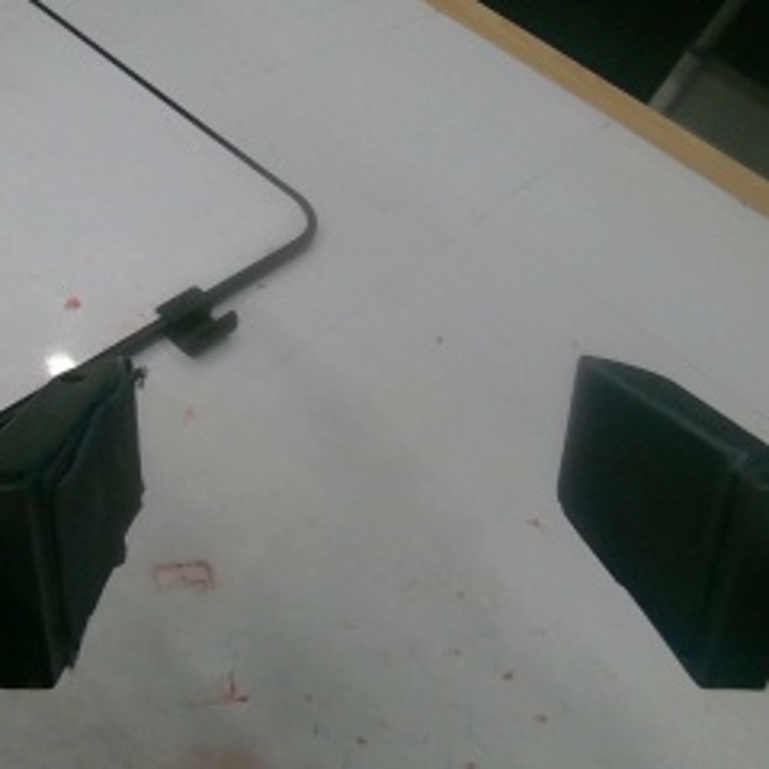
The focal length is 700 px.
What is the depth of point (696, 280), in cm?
30.1
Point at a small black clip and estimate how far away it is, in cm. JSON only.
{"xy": [197, 328], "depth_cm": 20.5}
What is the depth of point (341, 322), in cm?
22.7
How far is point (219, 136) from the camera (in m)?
0.268
